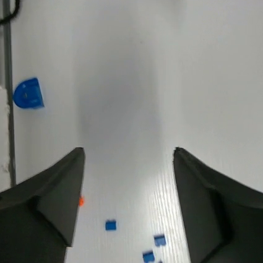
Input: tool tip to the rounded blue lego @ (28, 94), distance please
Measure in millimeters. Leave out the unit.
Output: 272
